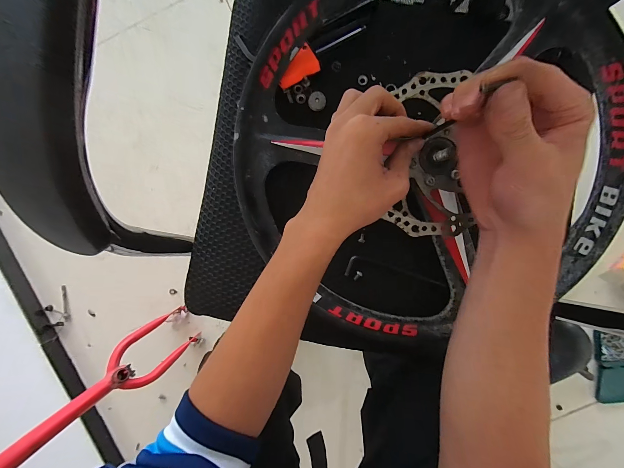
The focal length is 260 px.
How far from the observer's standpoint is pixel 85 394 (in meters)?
0.58

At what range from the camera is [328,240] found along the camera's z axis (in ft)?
0.69

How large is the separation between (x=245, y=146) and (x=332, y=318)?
218 millimetres

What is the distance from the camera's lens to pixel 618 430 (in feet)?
2.80

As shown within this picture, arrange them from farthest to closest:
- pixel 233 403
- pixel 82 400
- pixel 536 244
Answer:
pixel 82 400 → pixel 233 403 → pixel 536 244

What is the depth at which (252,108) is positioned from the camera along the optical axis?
289 mm

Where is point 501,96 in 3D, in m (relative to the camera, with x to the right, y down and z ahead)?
(0.097, -0.071, 0.135)

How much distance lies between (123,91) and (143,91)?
0.05 m

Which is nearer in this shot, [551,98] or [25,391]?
[551,98]

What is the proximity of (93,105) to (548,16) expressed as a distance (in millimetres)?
955

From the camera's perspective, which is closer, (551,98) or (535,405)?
(551,98)

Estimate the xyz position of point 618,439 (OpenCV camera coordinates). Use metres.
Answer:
(0.992, 0.667, 0.858)

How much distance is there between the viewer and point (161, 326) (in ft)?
2.50

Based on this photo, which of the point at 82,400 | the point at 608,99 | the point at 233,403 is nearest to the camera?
the point at 233,403

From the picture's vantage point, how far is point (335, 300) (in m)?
0.32

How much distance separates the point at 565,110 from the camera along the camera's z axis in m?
0.16

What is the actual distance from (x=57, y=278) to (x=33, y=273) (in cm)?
8.2

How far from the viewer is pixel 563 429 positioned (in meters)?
0.91

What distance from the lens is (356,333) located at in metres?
0.31

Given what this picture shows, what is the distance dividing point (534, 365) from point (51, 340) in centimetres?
115.6

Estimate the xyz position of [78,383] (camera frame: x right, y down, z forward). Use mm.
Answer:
(-706, 454, 802)

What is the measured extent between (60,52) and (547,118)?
275 millimetres

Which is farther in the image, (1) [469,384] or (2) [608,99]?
(2) [608,99]
